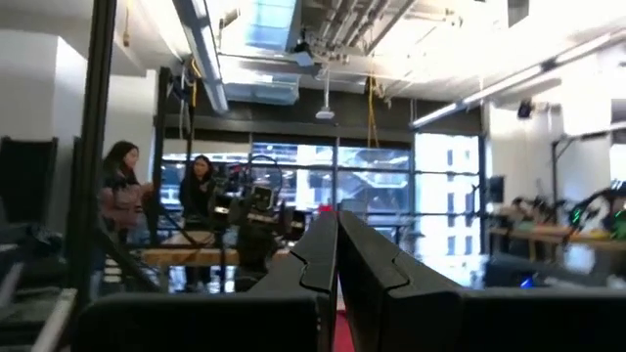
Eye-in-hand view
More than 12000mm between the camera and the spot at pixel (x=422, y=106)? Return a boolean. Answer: False
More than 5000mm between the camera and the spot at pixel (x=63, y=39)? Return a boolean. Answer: False
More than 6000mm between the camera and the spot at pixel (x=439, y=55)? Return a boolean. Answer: False
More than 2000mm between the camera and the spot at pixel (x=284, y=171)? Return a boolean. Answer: True
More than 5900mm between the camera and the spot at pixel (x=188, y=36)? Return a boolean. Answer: False
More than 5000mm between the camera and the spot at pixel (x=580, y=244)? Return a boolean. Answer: False
